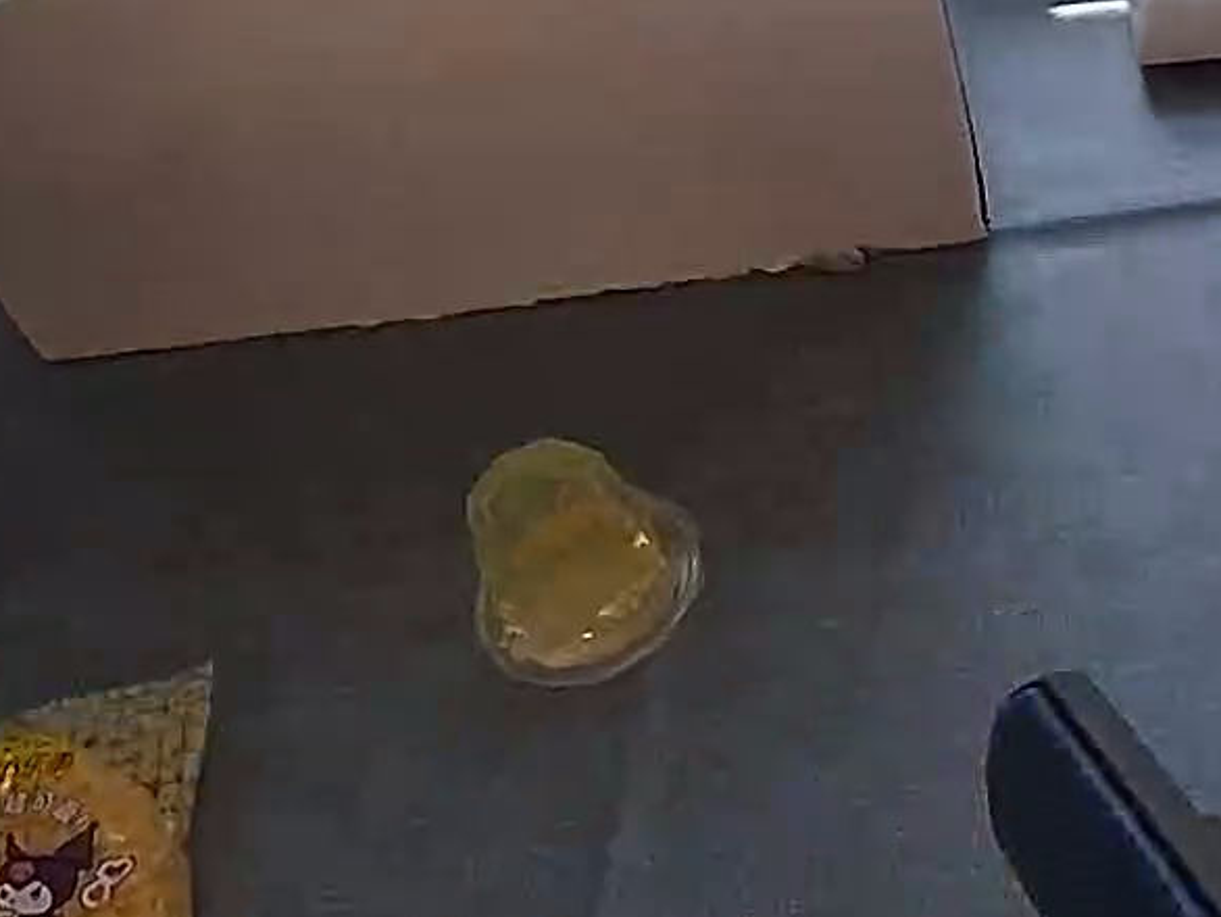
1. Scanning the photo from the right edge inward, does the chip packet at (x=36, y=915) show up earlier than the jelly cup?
No.
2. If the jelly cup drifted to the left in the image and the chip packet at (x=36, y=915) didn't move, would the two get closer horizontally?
Yes.
